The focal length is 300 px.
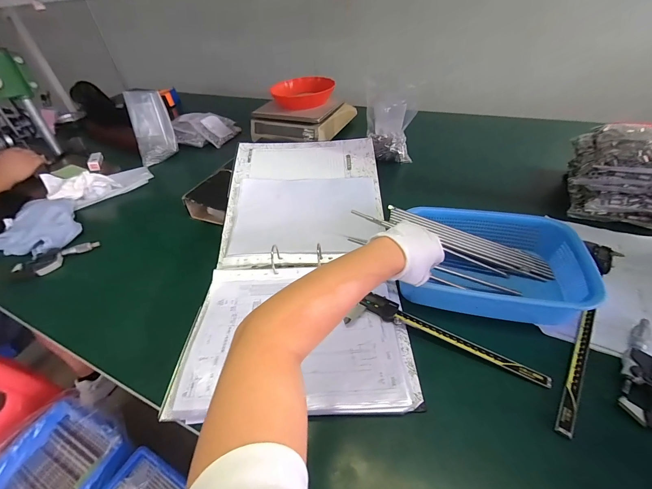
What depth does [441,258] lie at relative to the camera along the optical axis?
16.93 inches

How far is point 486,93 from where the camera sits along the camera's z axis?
108.0 cm

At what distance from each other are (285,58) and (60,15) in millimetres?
1342

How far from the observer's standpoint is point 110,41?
198.8cm

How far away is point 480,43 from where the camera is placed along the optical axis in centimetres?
106.1

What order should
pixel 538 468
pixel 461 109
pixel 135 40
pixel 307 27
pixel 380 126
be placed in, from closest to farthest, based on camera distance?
1. pixel 538 468
2. pixel 380 126
3. pixel 461 109
4. pixel 307 27
5. pixel 135 40

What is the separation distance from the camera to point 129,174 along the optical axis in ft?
2.982

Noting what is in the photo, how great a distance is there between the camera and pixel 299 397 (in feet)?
0.718

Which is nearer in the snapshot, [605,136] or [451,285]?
[451,285]

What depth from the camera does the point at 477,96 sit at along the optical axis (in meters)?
1.124

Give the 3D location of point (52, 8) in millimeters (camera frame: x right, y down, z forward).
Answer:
(-1578, -1360, 1724)

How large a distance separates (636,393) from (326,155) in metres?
0.666

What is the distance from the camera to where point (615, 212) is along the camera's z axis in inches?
23.01

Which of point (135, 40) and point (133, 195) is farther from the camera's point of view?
point (135, 40)

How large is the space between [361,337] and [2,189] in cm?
104.2

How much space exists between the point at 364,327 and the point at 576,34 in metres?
0.893

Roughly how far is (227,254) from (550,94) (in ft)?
3.107

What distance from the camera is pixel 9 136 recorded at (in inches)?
34.72

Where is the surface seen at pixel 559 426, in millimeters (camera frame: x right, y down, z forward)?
(270, 211, 346)

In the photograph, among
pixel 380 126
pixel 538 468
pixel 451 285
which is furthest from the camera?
pixel 380 126

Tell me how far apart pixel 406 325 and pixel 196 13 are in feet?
7.536

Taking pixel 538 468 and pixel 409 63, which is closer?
pixel 538 468

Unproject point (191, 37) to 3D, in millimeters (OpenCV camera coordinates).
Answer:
(-893, -1375, 1981)
